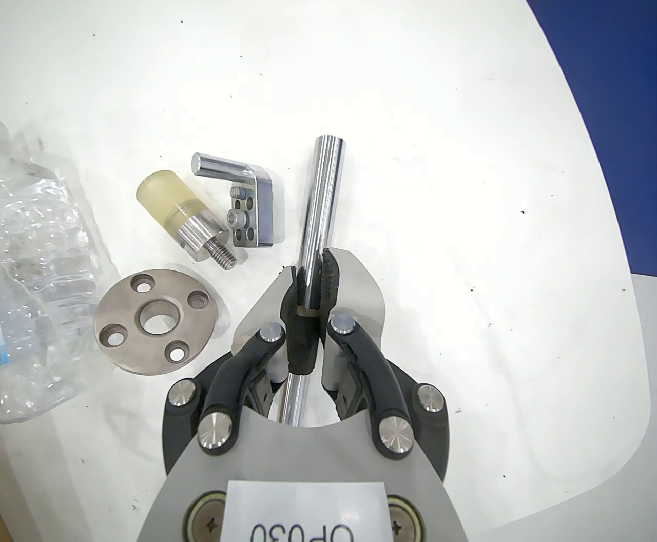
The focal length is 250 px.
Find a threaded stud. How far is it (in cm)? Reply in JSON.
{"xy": [179, 216], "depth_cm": 12.7}
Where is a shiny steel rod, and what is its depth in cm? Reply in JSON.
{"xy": [321, 195], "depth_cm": 11.1}
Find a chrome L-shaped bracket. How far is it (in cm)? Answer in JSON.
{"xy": [246, 197], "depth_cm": 12.5}
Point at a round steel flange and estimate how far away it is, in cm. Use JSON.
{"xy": [154, 321], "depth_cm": 15.5}
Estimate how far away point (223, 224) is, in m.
0.138
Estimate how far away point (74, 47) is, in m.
0.144
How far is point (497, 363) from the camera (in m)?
0.136
